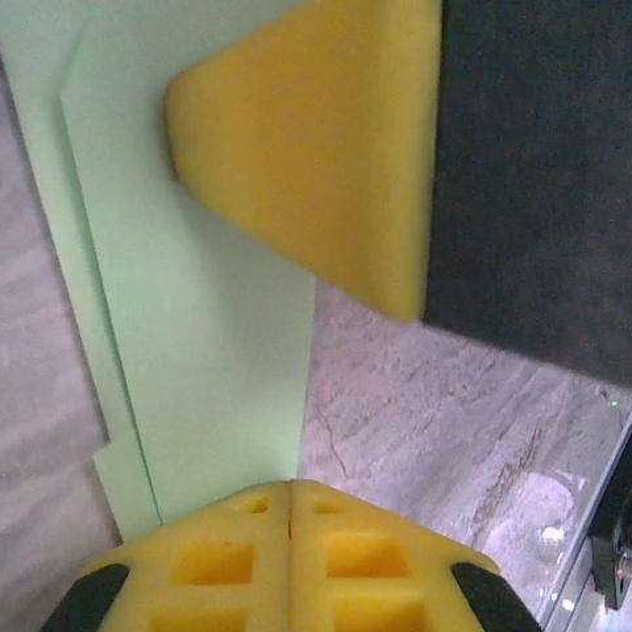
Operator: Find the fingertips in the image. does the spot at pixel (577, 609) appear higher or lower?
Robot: In the image, the spot at pixel (577, 609) appears lower than the fingertips.
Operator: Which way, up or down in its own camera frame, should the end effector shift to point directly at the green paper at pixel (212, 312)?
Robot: The answer is up.
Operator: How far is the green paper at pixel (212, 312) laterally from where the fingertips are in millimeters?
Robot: Just about 12 millimeters to the left.
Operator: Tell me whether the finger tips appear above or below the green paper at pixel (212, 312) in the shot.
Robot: The finger tips appear below the green paper at pixel (212, 312) in the shot.
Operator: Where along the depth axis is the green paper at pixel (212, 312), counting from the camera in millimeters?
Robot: The camera is 82 millimeters from the green paper at pixel (212, 312).
